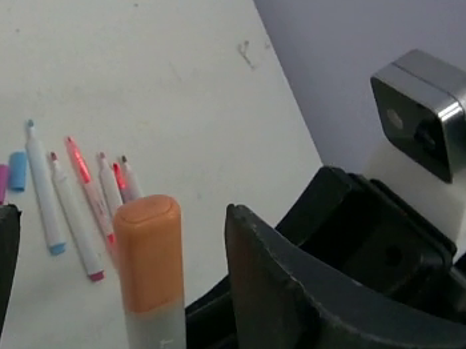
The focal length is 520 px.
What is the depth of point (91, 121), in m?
0.490
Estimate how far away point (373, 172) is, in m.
0.235
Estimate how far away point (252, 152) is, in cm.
66.4
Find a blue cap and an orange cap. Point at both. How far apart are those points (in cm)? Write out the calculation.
Blue cap: at (17, 163), depth ≈ 41.1 cm
Orange cap: at (147, 223), depth ≈ 16.7 cm
Difference across the image ≈ 10.7 cm
Depth difference = 41.1 - 16.7 = 24.4 cm
Total distance = √(difference across the image² + depth difference²) = √(10.7² + 24.4²) = 26.6 cm
